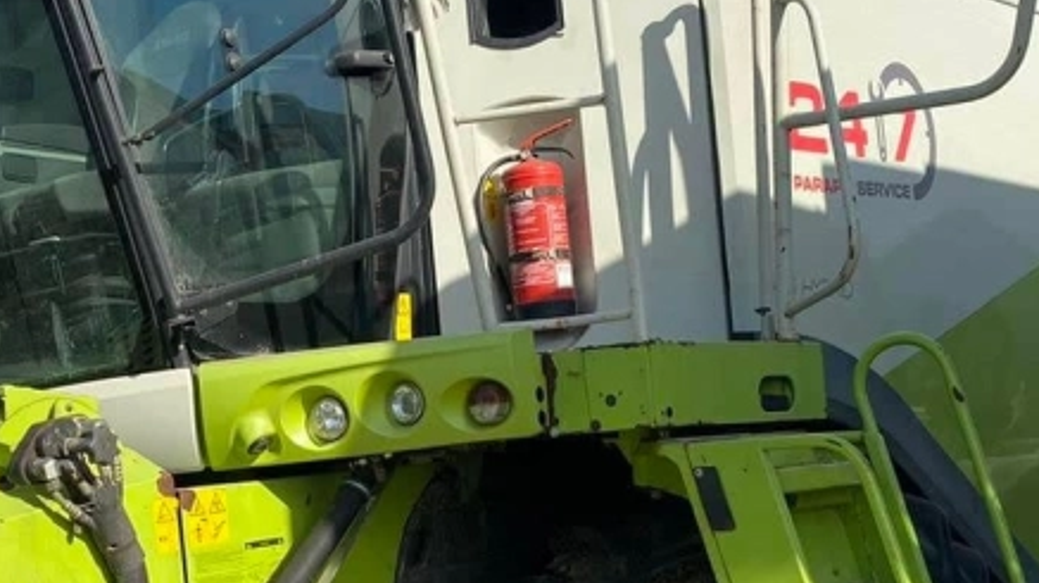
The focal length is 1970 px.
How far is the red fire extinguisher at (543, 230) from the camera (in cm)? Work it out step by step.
Endpoints: (535, 131), (541, 318)
Actual size ≈ 34.2 cm
Size in pixels = √((541 − 535)² + (318 − 131)²) = 187 px
Distance = focal length × actual size ÷ size in pixels = 1970 × 34.2 ÷ 187 = 360.3 cm
